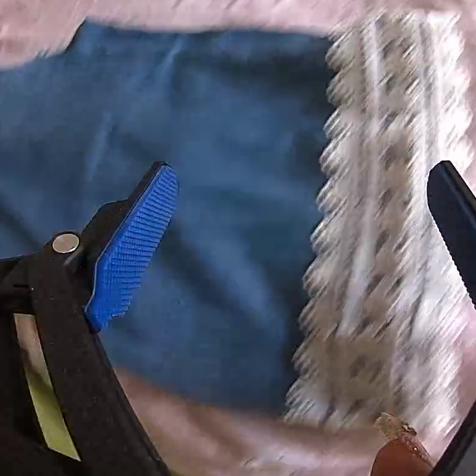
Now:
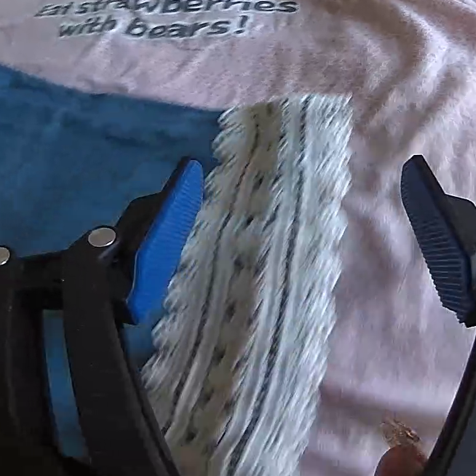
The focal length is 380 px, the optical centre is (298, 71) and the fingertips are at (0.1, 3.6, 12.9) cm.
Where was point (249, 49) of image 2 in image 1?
out of view
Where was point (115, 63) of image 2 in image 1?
[216, 2]
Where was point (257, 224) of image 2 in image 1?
[402, 119]
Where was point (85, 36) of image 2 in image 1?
out of view
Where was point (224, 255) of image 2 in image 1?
[373, 151]
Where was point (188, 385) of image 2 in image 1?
[357, 276]
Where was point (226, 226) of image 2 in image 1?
[368, 126]
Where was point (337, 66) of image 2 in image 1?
out of view
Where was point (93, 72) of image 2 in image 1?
[196, 11]
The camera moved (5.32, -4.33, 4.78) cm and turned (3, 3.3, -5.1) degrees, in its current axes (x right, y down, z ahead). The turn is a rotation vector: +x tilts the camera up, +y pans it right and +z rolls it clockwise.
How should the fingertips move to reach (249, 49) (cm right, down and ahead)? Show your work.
In image 1: out of view, so can't triangulate
Depth ≈ 25.6 cm
Right of the camera = (x − centre x) × depth ÷ focal length = (249 − 298) × 25.6 ÷ 380 = -3.3 cm
Down from the camera = (y − centre y) × depth ÷ focal length = (49 − 71) × 25.6 ÷ 380 = -1.5 cm
From the fingertips = (right, down, depth) − fingertips = (-3.3, -1.5, 25.6) − (0.1, 3.6, 12.9) = (-3.4, -5.1, 12.7) cm
Would the fingertips close on that exact spot? no
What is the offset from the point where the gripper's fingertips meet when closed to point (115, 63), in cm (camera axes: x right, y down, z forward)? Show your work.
In image 1: (216, 2)
Lens distortion: too large to triangulate
Depth ≈ 25.7 cm
Right of the camera ≈ -13.5 cm
Down from the camera ≈ -0.6 cm
From the fingertips = (right, down, depth) − fingertips = (-13.5, -0.6, 25.7) − (0.1, 3.6, 12.9) = (-13.6, -4.2, 12.8) cm
Would the fingertips close on that exact spot? no
